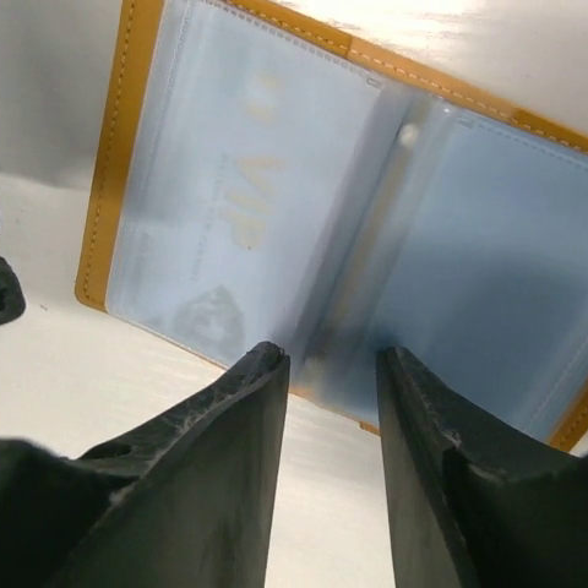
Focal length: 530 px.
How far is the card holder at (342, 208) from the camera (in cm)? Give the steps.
Actual size ≈ 10.3 cm
Opposite edges: (317, 401), (452, 78)
Apparent size = sqrt((452 - 317)^2 + (401 - 78)^2) = 350 px
Distance = focal length * actual size / apparent size = 530 * 10.3 / 350 = 15.6 cm
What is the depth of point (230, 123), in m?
0.144
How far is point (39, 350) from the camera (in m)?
0.194
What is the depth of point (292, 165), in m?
0.144
